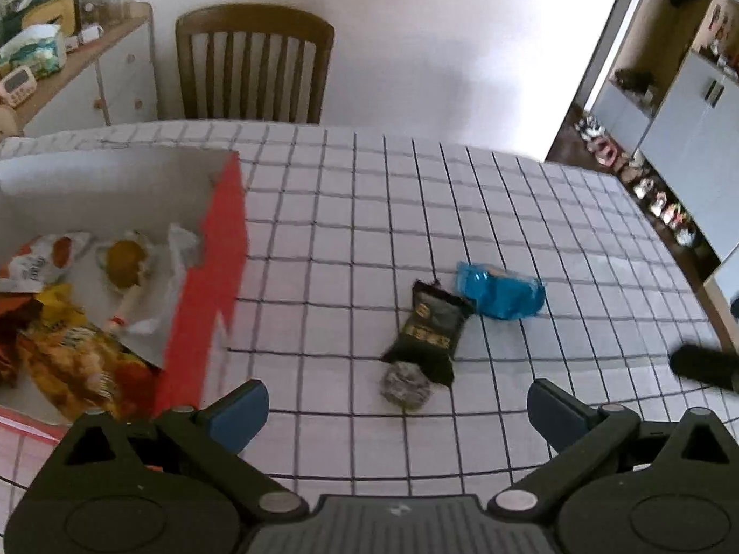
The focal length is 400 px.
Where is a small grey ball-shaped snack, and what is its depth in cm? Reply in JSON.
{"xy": [406, 386], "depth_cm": 26.1}
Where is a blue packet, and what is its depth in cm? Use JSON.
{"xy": [497, 292], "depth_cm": 32.8}
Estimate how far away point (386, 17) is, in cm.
88.2
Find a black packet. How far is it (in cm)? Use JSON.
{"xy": [430, 329], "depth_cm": 30.0}
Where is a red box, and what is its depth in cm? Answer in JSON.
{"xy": [217, 300], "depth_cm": 24.9}
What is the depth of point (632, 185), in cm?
212.1
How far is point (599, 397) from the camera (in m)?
0.32
